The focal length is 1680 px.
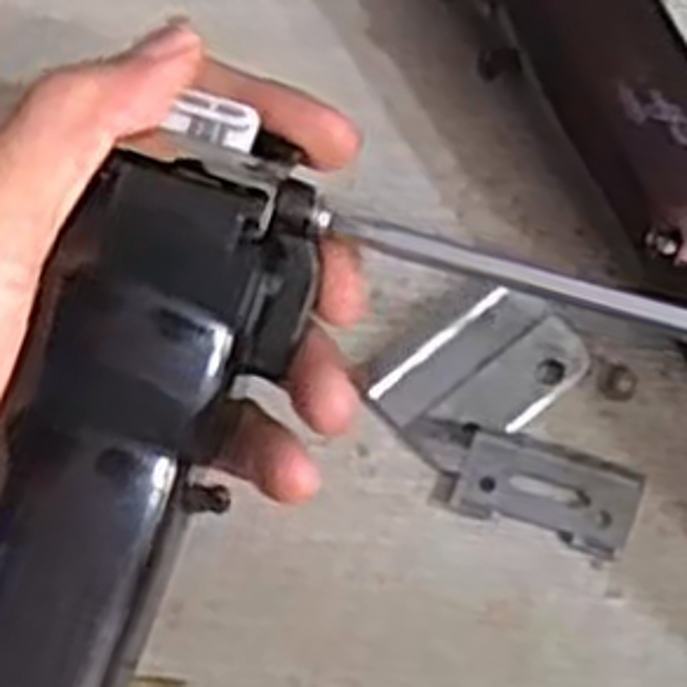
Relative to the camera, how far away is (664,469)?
0.377 m

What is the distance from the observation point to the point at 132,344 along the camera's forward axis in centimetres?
35.2

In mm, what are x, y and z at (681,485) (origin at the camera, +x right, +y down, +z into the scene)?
(76, 32, 375)

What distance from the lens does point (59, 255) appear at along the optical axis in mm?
348

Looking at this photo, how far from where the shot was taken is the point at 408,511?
1.251ft

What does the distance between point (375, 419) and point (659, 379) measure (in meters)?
0.067

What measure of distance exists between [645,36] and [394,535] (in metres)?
0.130

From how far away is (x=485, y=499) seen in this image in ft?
1.233

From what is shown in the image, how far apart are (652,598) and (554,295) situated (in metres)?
0.079

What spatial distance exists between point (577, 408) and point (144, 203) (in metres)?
0.110

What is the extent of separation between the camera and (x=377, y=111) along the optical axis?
17.28 inches

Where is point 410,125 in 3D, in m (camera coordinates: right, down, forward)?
(0.017, -0.056, 0.434)

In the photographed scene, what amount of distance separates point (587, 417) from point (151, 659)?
112 mm

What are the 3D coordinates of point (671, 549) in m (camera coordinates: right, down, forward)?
(0.073, 0.046, 0.369)

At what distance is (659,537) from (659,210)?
73 mm

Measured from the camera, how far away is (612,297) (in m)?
0.399

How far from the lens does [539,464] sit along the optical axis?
0.378m

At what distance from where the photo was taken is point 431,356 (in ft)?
1.296
